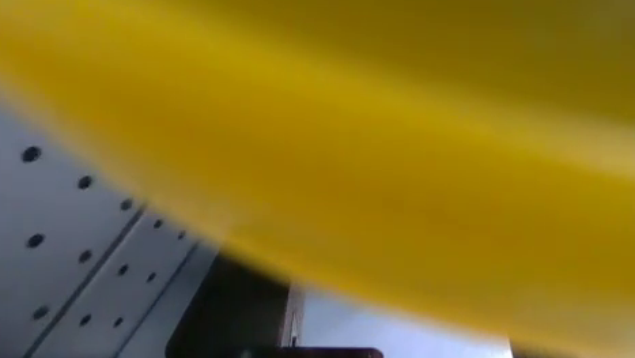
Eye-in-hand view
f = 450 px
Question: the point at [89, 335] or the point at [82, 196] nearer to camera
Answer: point at [82, 196]

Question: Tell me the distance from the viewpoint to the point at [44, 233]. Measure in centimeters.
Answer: 17.5

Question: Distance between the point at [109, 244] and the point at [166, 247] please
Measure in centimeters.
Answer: 3.7

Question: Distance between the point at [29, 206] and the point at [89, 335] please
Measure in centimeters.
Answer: 8.3

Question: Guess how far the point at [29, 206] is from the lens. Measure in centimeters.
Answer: 16.5

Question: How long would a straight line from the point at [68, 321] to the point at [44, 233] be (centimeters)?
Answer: 5.1

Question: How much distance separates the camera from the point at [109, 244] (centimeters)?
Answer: 20.6

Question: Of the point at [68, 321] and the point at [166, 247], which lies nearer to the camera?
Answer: point at [68, 321]

